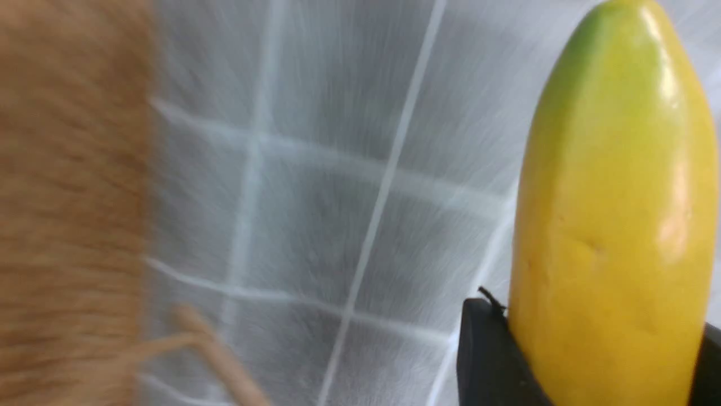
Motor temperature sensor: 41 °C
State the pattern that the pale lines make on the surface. A grid
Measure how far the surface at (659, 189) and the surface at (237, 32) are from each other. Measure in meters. 0.110 m
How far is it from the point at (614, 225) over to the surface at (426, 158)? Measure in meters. 0.076 m
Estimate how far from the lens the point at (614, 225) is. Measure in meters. 0.080 m
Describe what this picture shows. A black gripper holds a smooth yellow object with green and orange tinges above a grey tiled surface, with something brown and blurry on the left.
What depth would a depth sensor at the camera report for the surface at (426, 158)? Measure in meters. 0.151 m
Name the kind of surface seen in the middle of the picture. Grey tiles with pale lines
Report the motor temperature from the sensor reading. The motor temperature is 41 °C.
